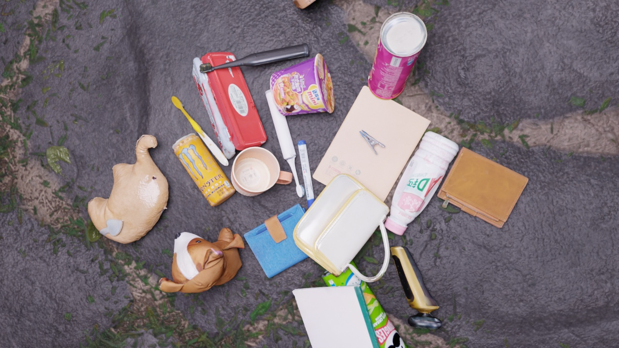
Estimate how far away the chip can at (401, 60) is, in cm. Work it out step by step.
Opposite edges: (413, 13), (374, 95)
Actual size across the view ≈ 15.3 cm
Apparent size = √((413 − 374)² + (95 − 13)²) = 91 px
Focal length ≈ 440 px
Distance from the camera = focal length × actual size / apparent size = 440 × 15.3 / 91 = 74.0 cm
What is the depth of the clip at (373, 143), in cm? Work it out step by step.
Opposite edges: (359, 131), (377, 154)
Actual size across the view ≈ 5.5 cm
Apparent size = √((377 − 359)² + (154 − 131)²) = 29 px
Distance from the camera = focal length × actual size / apparent size = 440 × 5.5 / 29 = 83.4 cm
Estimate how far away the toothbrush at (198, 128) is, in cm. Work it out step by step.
Opposite edges: (172, 96), (227, 166)
Actual size across the view ≈ 18.0 cm
Apparent size = √((227 − 172)² + (166 − 96)²) = 89 px
Distance from the camera = focal length × actual size / apparent size = 440 × 18.0 / 89 = 89.0 cm
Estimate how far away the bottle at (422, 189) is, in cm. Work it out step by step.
Opposite edges: (444, 136), (391, 231)
Actual size across the view ≈ 20.2 cm
Apparent size = √((444 − 391)² + (231 − 136)²) = 109 px
Distance from the camera = focal length × actual size / apparent size = 440 × 20.2 / 109 = 81.5 cm
